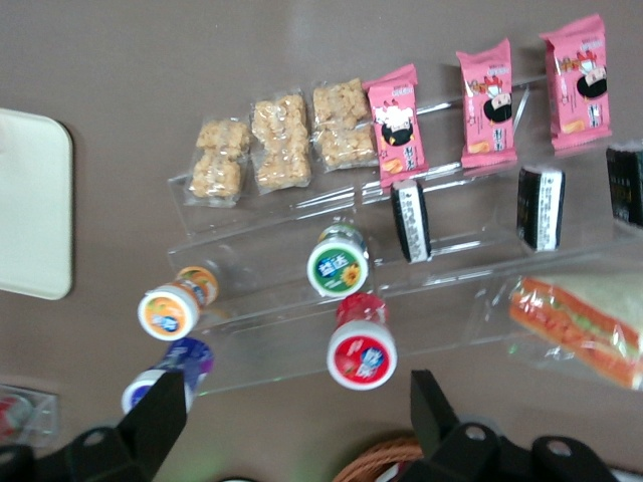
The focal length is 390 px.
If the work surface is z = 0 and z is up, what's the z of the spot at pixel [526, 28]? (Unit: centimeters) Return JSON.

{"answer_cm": 0.0}

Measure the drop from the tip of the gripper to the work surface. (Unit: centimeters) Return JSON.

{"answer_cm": 36.8}

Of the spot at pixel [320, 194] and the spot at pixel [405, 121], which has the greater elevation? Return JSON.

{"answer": "spot at pixel [405, 121]"}

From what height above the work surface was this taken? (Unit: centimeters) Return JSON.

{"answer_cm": 50.4}

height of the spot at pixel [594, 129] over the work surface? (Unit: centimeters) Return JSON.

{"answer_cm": 5.8}

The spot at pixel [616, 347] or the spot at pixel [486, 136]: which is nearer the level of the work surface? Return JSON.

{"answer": "spot at pixel [486, 136]"}

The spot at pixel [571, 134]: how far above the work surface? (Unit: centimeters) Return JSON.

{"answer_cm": 5.9}

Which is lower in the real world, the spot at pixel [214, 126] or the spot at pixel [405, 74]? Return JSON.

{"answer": "spot at pixel [214, 126]"}

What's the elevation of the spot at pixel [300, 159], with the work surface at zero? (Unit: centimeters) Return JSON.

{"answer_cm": 5.1}

